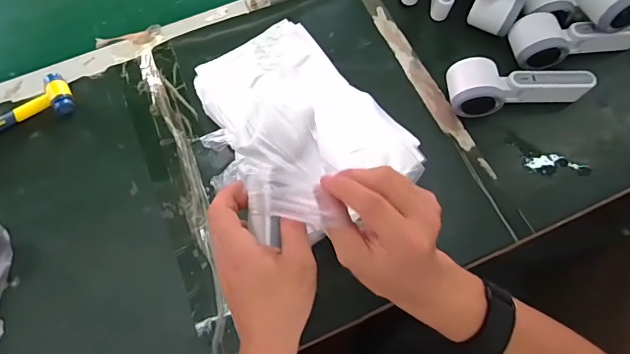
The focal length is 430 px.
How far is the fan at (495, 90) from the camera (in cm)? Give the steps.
Opposite edges: (448, 96), (593, 73)
Physical size: about 17.8 cm
Size in the image = sqrt((593 - 448)^2 + (96 - 73)^2) = 147 px
Depth = focal length * physical size / size in the image = 430 * 17.8 / 147 = 52.1 cm
